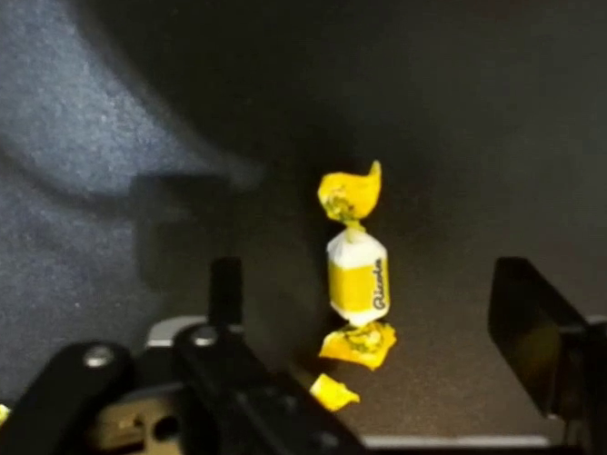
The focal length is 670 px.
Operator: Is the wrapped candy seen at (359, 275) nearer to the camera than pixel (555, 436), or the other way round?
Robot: the wrapped candy seen at (359, 275)
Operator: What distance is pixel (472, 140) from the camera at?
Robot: 0.184 m
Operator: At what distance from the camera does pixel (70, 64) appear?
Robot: 0.164 m
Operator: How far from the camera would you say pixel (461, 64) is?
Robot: 0.177 m
